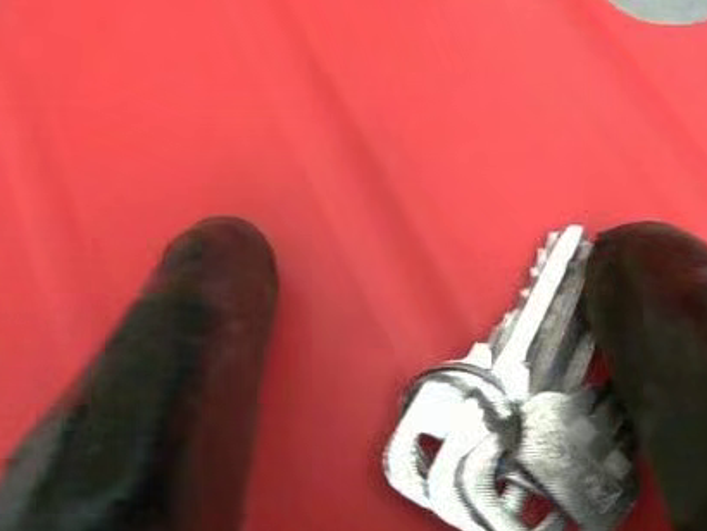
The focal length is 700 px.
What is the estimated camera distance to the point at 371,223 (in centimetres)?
10.8

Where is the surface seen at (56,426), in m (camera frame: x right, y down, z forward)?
(-0.025, 0.014, 0.061)

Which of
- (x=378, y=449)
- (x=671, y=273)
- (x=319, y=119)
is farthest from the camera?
(x=319, y=119)

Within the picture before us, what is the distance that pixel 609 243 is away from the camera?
0.092 m

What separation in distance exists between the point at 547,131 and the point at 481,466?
2.23 inches

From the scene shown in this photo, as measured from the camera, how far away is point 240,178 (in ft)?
0.383

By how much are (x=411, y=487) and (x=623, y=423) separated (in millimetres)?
30

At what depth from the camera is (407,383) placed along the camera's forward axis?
0.328 ft

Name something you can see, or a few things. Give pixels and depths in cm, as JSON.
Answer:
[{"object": "keys", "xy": [518, 430], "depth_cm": 8.9}]

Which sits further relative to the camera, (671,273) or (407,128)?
(407,128)

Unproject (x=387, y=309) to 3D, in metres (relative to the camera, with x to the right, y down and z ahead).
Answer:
(0.005, 0.007, 0.105)

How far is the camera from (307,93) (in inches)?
4.77

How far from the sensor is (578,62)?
117mm

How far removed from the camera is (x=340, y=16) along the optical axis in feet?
0.414

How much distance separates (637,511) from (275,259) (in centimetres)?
6.3

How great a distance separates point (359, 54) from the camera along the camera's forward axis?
12.3 centimetres

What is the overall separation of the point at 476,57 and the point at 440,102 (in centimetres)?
1.1

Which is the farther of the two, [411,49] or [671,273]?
[411,49]
